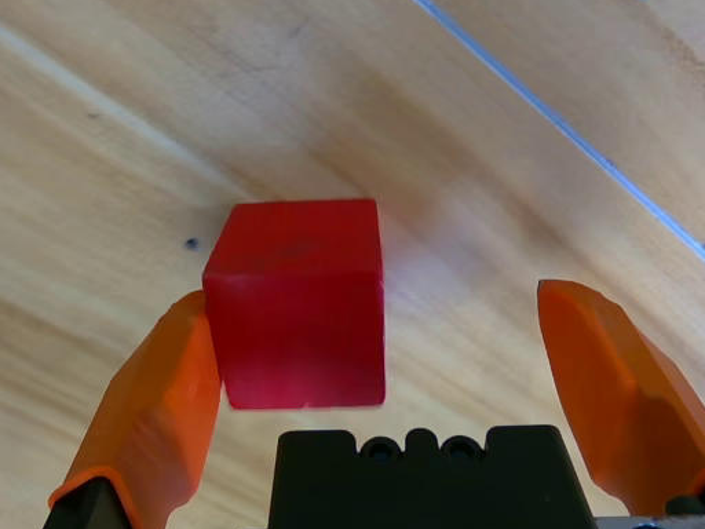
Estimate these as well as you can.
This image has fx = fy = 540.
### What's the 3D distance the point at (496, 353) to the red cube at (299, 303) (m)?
0.084 m

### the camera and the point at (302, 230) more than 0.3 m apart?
no

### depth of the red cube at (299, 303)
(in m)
0.120 m

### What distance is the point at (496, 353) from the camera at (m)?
0.177 m

